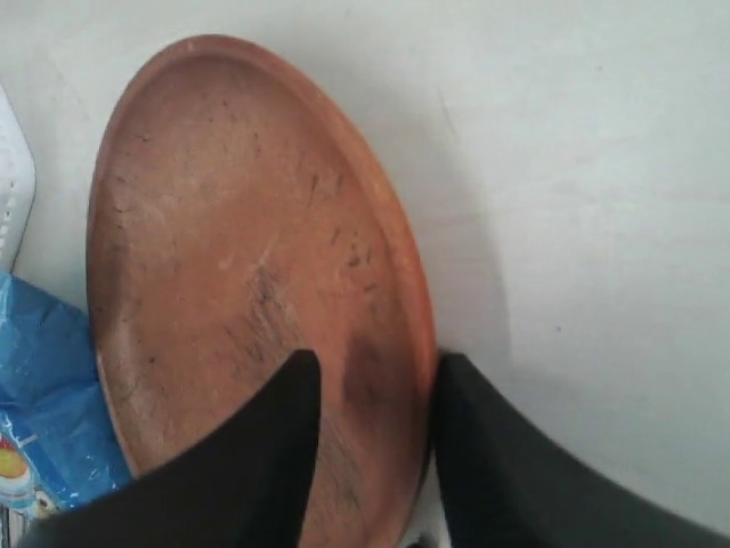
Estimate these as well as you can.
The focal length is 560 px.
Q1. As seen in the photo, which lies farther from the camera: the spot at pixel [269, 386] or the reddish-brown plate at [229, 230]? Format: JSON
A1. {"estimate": "reddish-brown plate at [229, 230]"}

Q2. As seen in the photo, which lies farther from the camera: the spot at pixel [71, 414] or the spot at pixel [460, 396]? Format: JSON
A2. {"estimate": "spot at pixel [71, 414]"}

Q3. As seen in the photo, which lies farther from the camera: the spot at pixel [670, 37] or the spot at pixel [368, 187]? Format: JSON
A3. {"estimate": "spot at pixel [368, 187]"}

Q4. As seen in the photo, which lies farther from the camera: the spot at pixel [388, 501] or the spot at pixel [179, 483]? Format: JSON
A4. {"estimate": "spot at pixel [388, 501]"}

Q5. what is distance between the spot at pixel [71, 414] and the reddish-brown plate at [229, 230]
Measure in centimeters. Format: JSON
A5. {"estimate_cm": 10.1}

